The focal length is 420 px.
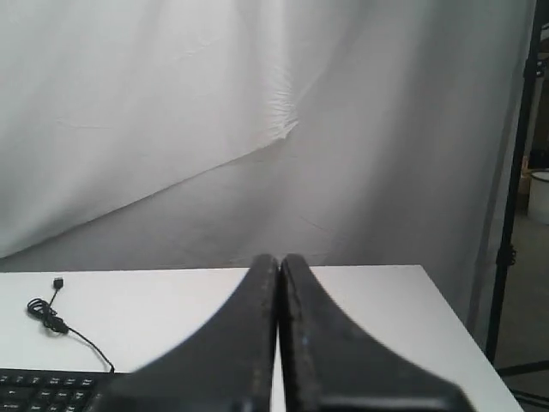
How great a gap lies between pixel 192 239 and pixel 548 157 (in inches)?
102.48

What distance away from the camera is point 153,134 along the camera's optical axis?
0.91 meters

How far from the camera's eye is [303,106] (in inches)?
36.28

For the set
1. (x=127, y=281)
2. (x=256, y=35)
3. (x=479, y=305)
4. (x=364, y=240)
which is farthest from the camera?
(x=479, y=305)

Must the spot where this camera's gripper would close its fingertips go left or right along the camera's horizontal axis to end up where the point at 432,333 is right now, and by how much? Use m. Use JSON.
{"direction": "right", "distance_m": 0.220}

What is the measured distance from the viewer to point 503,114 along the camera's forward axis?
0.97 metres

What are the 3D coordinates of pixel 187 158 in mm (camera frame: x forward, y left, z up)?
(931, 190, 66)

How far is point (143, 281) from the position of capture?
740mm

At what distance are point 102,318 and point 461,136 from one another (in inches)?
32.75

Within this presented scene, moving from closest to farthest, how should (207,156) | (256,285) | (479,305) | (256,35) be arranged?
(256,285)
(256,35)
(207,156)
(479,305)

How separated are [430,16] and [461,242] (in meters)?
0.55

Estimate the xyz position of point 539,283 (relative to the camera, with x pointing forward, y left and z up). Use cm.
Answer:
(191.3, -119.0, -42.7)

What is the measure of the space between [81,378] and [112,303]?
188 mm

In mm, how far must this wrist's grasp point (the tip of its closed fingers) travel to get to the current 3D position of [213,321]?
44

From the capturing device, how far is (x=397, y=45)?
900 millimetres

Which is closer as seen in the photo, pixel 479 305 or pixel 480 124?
pixel 480 124

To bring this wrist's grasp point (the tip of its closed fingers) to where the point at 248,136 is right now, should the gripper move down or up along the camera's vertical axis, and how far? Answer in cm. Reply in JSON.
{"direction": "up", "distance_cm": 14.9}

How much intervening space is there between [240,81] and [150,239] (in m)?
0.42

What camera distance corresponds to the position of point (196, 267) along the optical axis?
1.02 m

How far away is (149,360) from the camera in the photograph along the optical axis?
0.56 metres

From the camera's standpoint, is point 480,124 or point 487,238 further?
point 487,238

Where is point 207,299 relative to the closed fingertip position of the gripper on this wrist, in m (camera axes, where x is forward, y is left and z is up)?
(0.563, 0.109, -0.145)

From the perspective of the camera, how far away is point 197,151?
0.93 m

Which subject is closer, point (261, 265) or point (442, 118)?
point (261, 265)

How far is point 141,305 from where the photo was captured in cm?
66.8

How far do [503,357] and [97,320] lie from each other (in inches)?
54.64

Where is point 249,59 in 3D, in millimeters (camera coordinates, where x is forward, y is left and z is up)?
(876, 51, 266)
